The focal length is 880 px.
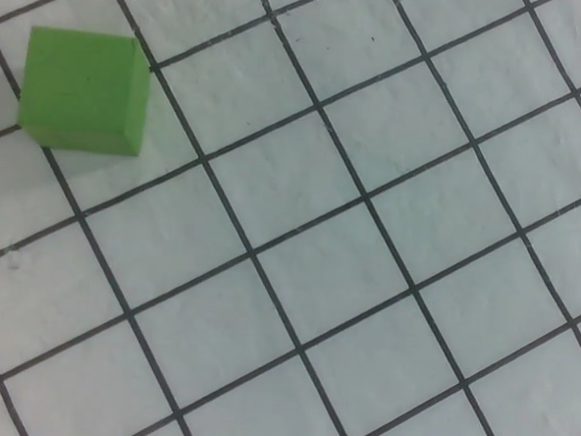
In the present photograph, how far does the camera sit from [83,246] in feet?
1.09

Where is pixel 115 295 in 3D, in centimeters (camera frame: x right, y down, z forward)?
(-6.3, 2.8, 32.8)

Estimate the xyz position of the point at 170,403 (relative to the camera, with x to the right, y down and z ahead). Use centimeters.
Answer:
(-4.2, 6.6, 32.2)

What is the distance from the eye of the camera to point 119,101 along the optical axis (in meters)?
0.30

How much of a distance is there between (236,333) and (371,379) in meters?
0.05

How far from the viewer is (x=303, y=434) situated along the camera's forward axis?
1.055ft

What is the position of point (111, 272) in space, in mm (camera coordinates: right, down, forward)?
(-64, 20, 330)

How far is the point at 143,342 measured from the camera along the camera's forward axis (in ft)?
1.07

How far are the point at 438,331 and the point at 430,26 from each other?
12.4 centimetres

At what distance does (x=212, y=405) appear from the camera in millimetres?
322

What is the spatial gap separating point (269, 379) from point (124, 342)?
5.3 cm

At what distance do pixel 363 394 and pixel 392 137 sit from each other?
0.10m

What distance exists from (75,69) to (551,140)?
0.18 m

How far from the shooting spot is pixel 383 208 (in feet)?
1.11

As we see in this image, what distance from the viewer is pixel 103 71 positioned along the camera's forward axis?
1.000 ft

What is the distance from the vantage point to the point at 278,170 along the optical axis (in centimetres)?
34.0

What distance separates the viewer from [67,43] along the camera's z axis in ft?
1.00
